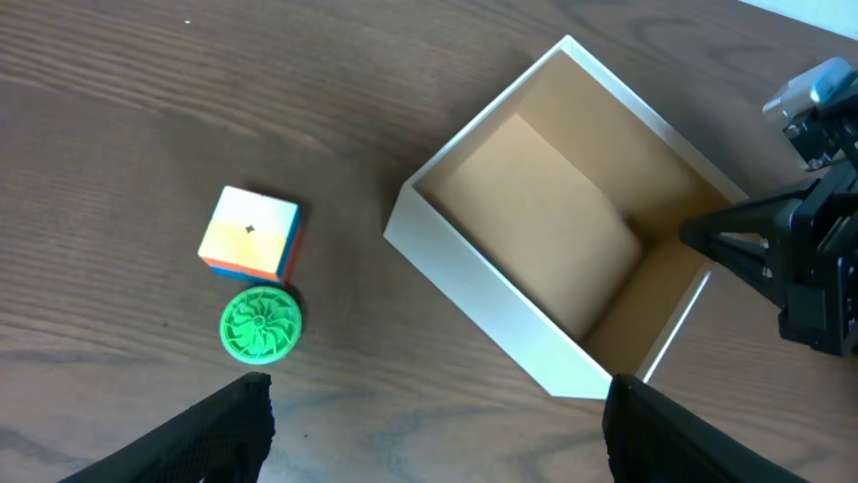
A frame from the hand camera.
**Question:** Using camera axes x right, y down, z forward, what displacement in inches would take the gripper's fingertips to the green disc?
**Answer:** (-4.5, 0.7, 7.6)

